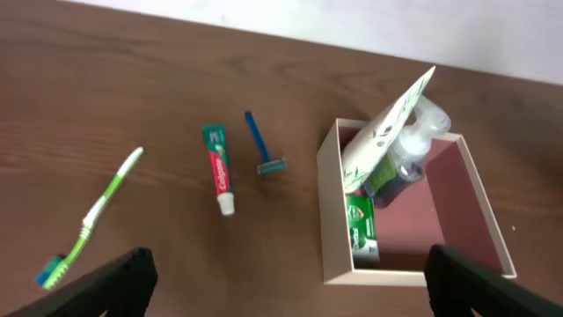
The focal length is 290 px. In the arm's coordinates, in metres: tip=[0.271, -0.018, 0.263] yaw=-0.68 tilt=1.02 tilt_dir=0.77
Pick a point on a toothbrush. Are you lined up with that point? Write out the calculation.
Toothbrush: pixel (54, 272)
Spot straight below the gripper: (235, 312)
Error right in the image ~ -0.197 m
Error up in the image ~ 0.034 m
Image right, in the arm's axes = (cos(yaw), sin(yaw)) = (cos(-0.68), sin(-0.68)) = (0.778, -0.629)
Image up, in the arm's axes = (-sin(yaw), cos(yaw)) = (0.629, 0.778)
Move = error right * image right + error up * image up = -0.197 * (0.778, -0.629) + 0.034 * (0.629, 0.778) = (-0.132, 0.150) m
New position = tip + move = (0.271, -0.018) + (-0.132, 0.150) = (0.139, 0.132) m
Distance to move = sqrt((-0.132)**2 + 0.150**2) = 0.200 m
Lined up (within 0.02 m)? 0.200 >= 0.02, so no
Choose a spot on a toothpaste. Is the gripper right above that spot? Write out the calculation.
Toothpaste: pixel (214, 131)
Spot straight below the gripper: (235, 312)
Error right in the image ~ -0.054 m
Error up in the image ~ 0.238 m
Image right, in the arm's axes = (cos(yaw), sin(yaw)) = (cos(-0.68), sin(-0.68)) = (0.778, -0.629)
Image up, in the arm's axes = (-sin(yaw), cos(yaw)) = (0.629, 0.778)
Move = error right * image right + error up * image up = -0.054 * (0.778, -0.629) + 0.238 * (0.629, 0.778) = (0.108, 0.219) m
New position = tip + move = (0.271, -0.018) + (0.108, 0.219) = (0.379, 0.201) m
Distance to move = sqrt(0.108**2 + 0.219**2) = 0.244 m
Lined up (within 0.02 m)? 0.244 >= 0.02, so no
